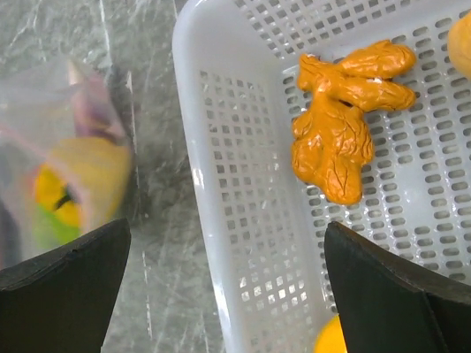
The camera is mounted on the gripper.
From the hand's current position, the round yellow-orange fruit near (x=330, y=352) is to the right.
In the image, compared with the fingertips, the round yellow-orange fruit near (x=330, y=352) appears lower.
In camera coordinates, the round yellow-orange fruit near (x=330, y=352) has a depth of 0.259m.
